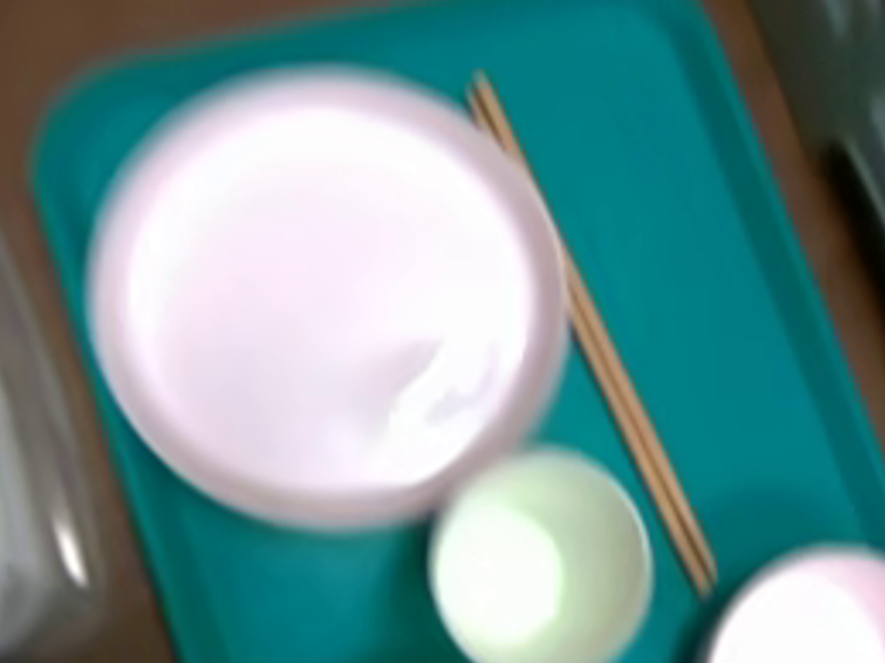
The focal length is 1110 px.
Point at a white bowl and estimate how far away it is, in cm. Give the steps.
Position in the image: (329, 336)
Endpoints: (90, 299), (562, 299)
Size in the image = 562 - 90 = 472 px
Real size ~ 18.7 cm
Distance from the camera = focal length * real size / size in the image = 1110 * 18.7 / 472 = 44.0 cm
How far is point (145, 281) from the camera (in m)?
0.439
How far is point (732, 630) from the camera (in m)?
0.442
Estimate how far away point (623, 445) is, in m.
0.485
